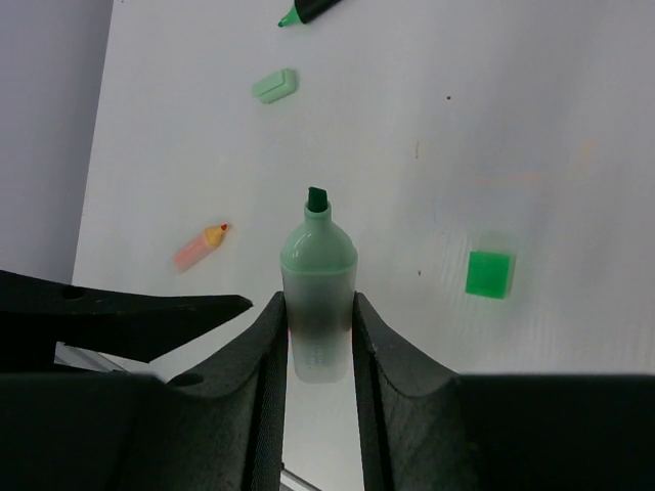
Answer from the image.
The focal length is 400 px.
- the bright green cap at (488, 274) grip opening (millimeters): 30
- more distant: the pale green cap at (274, 84) or the pale pen at (319, 264): pale green cap
- the orange pen at (200, 247) observed depth (millimeters): 438
